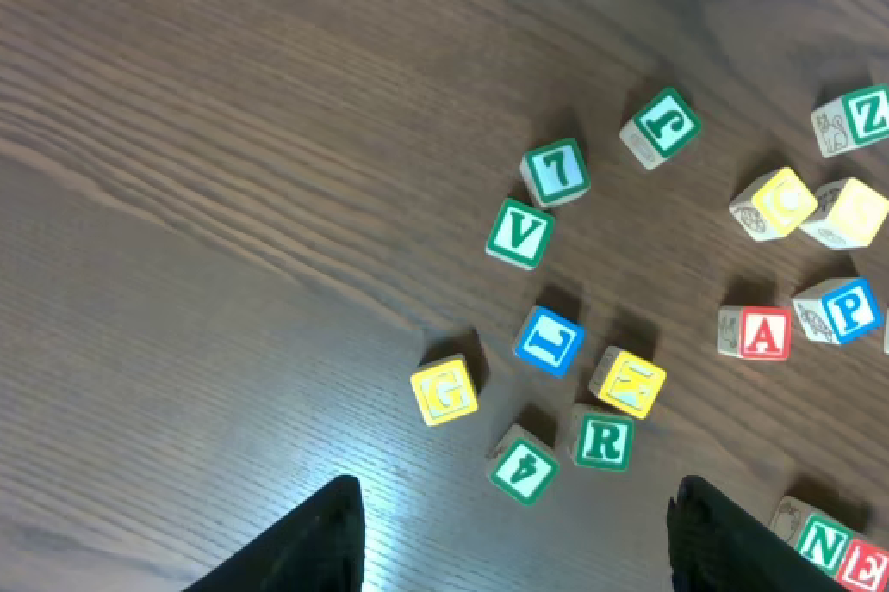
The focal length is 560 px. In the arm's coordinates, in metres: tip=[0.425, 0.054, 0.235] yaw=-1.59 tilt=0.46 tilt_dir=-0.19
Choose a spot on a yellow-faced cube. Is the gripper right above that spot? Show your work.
Yellow-faced cube: pixel (441, 381)
Where the gripper would land: (473, 365)
Error right in the image ≈ -0.018 m
Error up in the image ≈ -0.005 m
Image right, in the arm's axes = (cos(yaw), sin(yaw)) = (cos(-1.59), sin(-1.59)) = (-0.019, -1.000)
Image up, in the arm's axes = (-sin(yaw), cos(yaw)) = (1.000, -0.019)
Move = error right · image right + error up · image up = -0.018 · (-0.019, -1.000) + (-0.005) · (1.000, -0.019) = (-0.005, 0.018) m
Target = tip + move = (0.425, 0.054) + (-0.005, 0.018) = (0.420, 0.072) m
Distance to move = √((-0.005)² + 0.018²) = 0.019 m
Lined up (within 0.02 m)? 0.019 < 0.02, so yes
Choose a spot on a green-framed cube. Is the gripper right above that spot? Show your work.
Green-framed cube: pixel (552, 166)
Where the gripper would land: (473, 365)
Error right in the image ≈ 0.041 m
Error up in the image ≈ 0.113 m
Image right, in the arm's axes = (cos(yaw), sin(yaw)) = (cos(-1.59), sin(-1.59)) = (-0.019, -1.000)
Image up, in the arm's axes = (-sin(yaw), cos(yaw)) = (1.000, -0.019)
Move = error right · image right + error up · image up = 0.041 · (-0.019, -1.000) + 0.113 · (1.000, -0.019) = (0.112, -0.043) m
Target = tip + move = (0.425, 0.054) + (0.112, -0.043) = (0.537, 0.011) m
Distance to move = √(0.112² + (-0.043)²) = 0.120 m
Lined up (within 0.02 m)? 0.120 ≥ 0.02, so no
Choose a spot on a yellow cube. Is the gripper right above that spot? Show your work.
Yellow cube: pixel (843, 224)
Where the gripper would land: (473, 365)
Error right in the image ≈ 0.208 m
Error up in the image ≈ 0.085 m
Image right, in the arm's axes = (cos(yaw), sin(yaw)) = (cos(-1.59), sin(-1.59)) = (-0.019, -1.000)
Image up, in the arm's axes = (-sin(yaw), cos(yaw)) = (1.000, -0.019)
Move = error right · image right + error up · image up = 0.208 · (-0.019, -1.000) + 0.085 · (1.000, -0.019) = (0.081, -0.210) m
Target = tip + move = (0.425, 0.054) + (0.081, -0.210) = (0.506, -0.156) m
Distance to move = √(0.081² + (-0.210)²) = 0.225 m
Lined up (within 0.02 m)? 0.225 ≥ 0.02, so no
